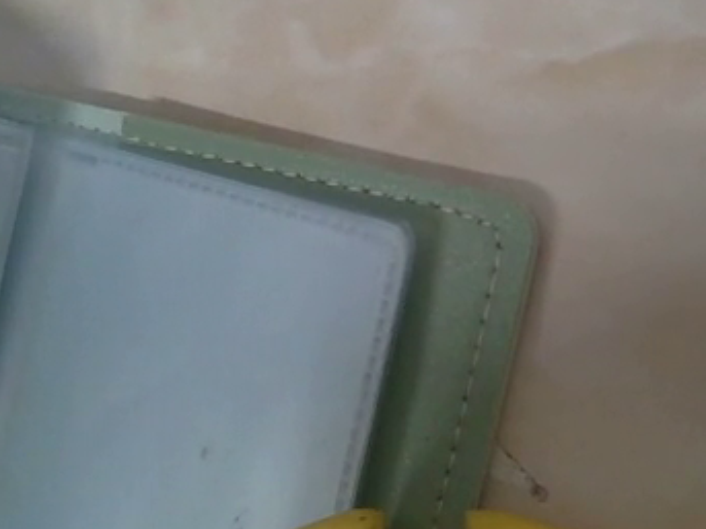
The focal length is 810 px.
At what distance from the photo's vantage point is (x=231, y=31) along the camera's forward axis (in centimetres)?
10.8

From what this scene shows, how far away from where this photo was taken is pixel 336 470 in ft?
0.309

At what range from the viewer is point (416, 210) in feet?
0.310

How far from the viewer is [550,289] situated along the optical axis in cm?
8.9

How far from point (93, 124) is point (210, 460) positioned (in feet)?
0.166

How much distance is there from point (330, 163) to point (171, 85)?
27mm

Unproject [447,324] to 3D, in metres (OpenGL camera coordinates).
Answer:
(0.011, -0.007, -0.092)

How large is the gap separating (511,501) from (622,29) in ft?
0.178

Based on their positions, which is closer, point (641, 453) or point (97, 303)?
point (641, 453)

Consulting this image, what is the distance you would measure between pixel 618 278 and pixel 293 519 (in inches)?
1.84

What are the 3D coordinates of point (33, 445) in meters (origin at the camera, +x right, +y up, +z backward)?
(-0.043, -0.024, -0.113)

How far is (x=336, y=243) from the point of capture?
0.307 ft

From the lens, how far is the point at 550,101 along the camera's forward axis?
89 mm

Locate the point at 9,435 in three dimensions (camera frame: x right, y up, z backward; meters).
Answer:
(-0.047, -0.023, -0.115)

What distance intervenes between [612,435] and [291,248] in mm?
42

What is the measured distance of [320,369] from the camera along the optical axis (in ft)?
0.310

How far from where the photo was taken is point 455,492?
92 mm

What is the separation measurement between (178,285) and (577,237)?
4.9 centimetres

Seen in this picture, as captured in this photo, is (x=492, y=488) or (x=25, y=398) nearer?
(x=492, y=488)

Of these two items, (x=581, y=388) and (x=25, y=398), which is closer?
(x=581, y=388)

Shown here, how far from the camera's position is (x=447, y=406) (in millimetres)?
92
